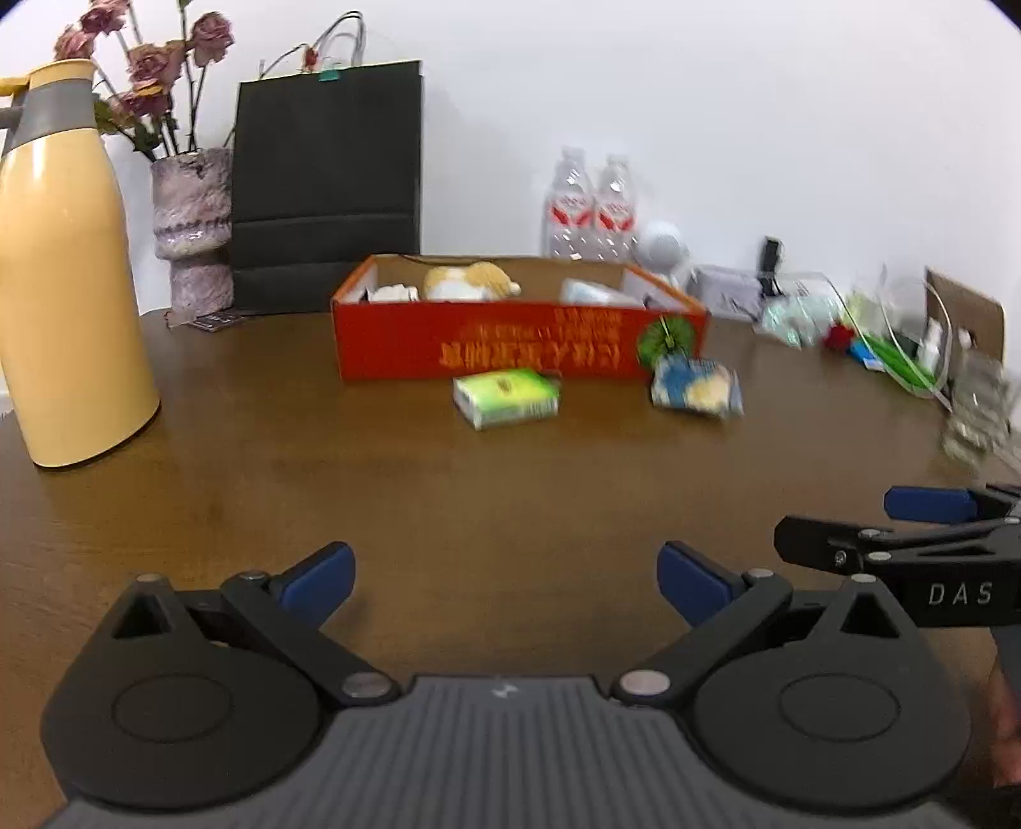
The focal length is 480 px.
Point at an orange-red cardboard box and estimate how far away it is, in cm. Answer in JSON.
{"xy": [517, 344], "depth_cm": 38.3}
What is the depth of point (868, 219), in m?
0.656
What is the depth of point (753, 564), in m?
0.224
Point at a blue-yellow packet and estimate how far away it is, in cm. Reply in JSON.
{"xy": [697, 386], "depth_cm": 36.3}
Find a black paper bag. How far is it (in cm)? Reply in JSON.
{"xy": [325, 185], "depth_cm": 49.5}
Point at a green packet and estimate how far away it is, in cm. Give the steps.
Position in the image: (507, 398)
Edges: (456, 406), (559, 388)
Size in the image = sqrt((559 - 456)^2 + (406 - 388)^2) = 105 px
Actual size: about 7.6 cm
Distance = focal length * actual size / size in the image = 480 * 7.6 / 105 = 34.7 cm
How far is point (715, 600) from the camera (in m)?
0.102
